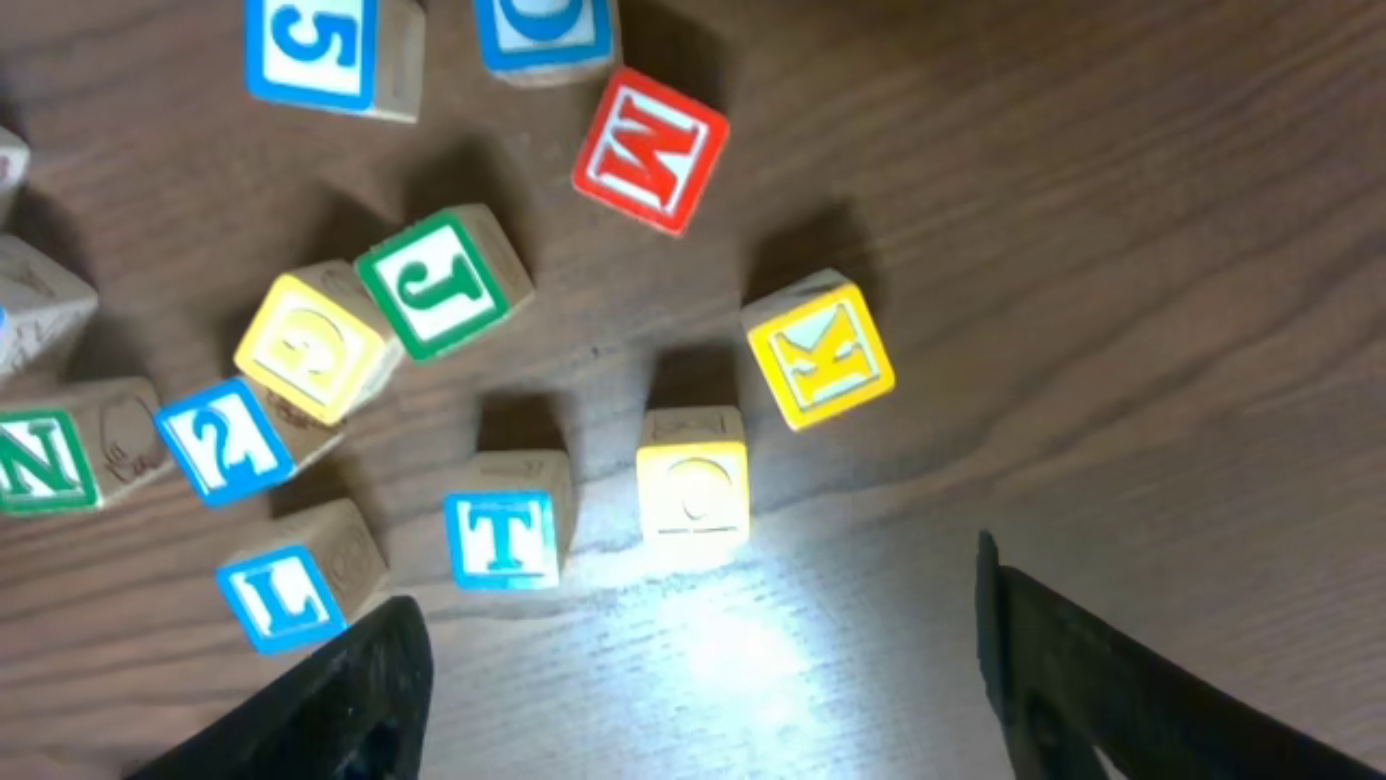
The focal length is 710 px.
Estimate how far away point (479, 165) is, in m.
0.197
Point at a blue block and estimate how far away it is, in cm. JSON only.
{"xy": [276, 592], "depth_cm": 20.1}
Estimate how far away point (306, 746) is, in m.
0.067
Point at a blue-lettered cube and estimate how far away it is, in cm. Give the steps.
Location: (512, 508)
Endpoints: (510, 451), (510, 590)
Apparent size = 590 − 451 = 139 px
True size ≈ 4.1 cm
Depth = focal length × true size / apparent size = 710 × 4.1 / 139 = 20.9 cm
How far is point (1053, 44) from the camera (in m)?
0.187
